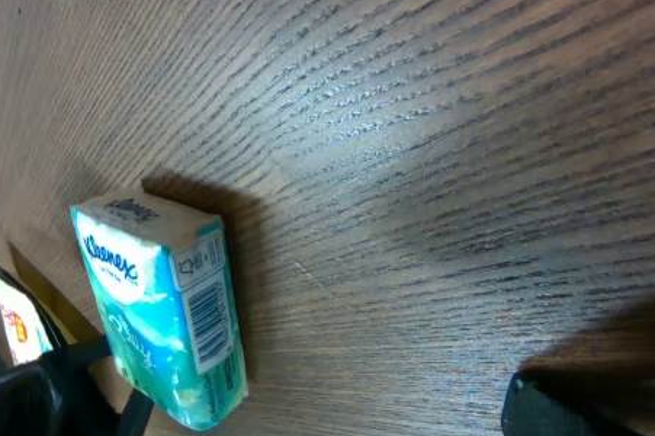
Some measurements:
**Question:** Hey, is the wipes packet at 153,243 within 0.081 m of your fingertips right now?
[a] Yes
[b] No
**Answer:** [a] Yes

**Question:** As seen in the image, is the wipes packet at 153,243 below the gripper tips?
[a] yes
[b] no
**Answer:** [b] no

